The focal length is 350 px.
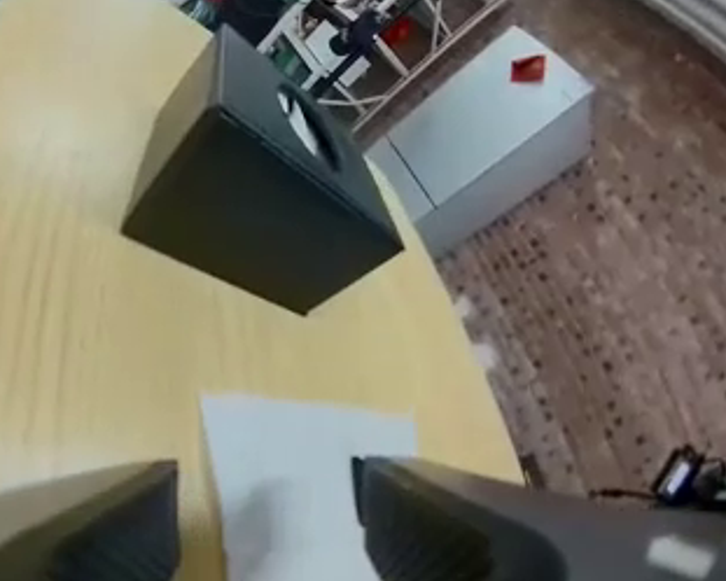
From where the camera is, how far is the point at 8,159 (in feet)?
0.295

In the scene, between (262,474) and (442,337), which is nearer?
(262,474)

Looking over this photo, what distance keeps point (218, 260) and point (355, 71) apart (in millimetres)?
2644

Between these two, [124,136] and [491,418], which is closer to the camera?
[124,136]

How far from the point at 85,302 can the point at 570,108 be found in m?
1.739

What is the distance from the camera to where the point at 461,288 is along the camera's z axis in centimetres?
206.1

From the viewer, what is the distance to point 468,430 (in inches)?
14.09

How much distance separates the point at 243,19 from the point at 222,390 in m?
1.587

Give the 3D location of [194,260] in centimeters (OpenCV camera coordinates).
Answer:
(-7.8, -1.4, 15.0)

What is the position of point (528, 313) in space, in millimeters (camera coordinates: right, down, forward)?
(868, 120, 1848)

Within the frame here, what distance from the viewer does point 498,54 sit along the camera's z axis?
149.1 centimetres

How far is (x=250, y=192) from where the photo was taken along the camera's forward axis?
134 millimetres

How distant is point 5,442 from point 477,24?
122.07 inches

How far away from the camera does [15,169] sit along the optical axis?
92 millimetres

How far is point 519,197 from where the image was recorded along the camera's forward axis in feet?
6.078

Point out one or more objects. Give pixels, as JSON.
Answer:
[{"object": "tissue", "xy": [297, 505]}]

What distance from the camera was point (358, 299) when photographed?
0.293 m

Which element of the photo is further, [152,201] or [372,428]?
[372,428]
